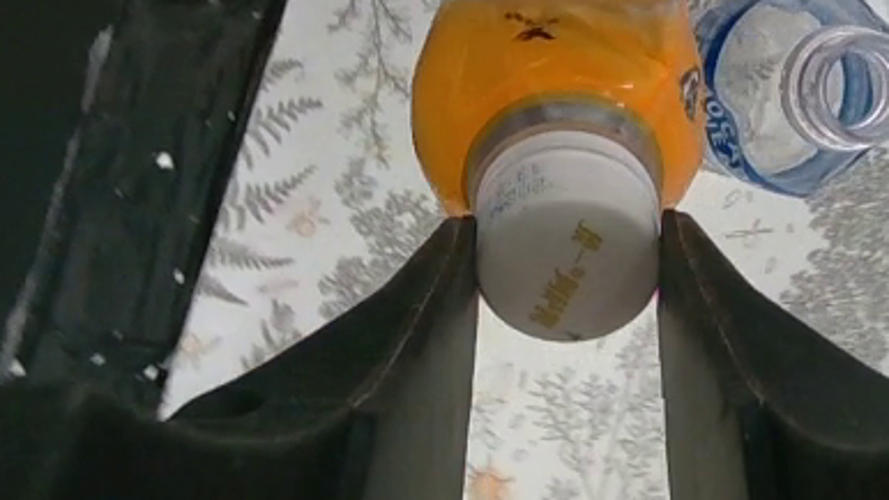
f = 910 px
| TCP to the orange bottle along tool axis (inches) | 1 |
